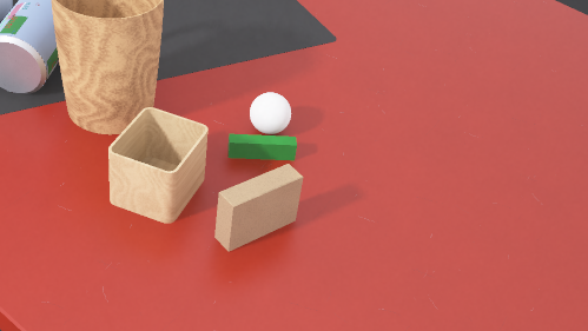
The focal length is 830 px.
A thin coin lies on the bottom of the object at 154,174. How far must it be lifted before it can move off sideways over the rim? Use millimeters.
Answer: 56 mm
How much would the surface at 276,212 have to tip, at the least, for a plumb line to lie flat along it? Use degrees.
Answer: 0 deg
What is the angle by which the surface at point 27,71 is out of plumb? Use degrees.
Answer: 0 deg
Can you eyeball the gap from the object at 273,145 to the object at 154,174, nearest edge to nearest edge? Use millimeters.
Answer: 36 mm
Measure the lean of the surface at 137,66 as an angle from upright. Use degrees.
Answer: 3 deg
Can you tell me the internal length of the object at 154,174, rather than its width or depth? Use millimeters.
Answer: 70 mm
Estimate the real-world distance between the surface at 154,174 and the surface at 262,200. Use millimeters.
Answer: 91 mm
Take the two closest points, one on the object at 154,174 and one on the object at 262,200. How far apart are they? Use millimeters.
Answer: 39 mm
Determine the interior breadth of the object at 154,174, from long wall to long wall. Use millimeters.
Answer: 59 mm
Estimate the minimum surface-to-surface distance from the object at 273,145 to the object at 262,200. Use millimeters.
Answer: 67 mm
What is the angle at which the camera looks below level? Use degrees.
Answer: 40 deg
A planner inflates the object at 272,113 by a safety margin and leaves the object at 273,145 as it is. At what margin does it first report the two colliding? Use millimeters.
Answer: 13 mm
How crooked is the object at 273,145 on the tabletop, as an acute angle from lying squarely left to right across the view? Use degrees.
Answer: 5 deg
